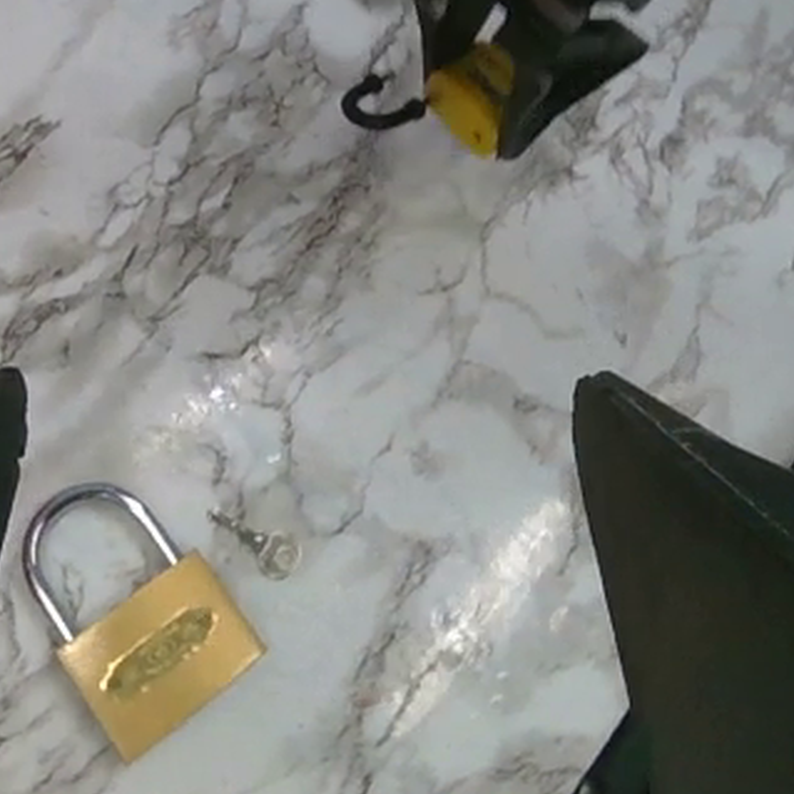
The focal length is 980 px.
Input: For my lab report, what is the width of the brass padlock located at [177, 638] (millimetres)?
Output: 63 millimetres
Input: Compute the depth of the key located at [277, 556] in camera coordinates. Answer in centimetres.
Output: 41.5 centimetres
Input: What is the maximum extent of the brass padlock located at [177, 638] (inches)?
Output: 3.9 inches
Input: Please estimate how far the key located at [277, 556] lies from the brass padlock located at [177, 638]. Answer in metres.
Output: 0.057 metres
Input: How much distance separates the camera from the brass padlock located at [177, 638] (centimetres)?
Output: 37.7 centimetres
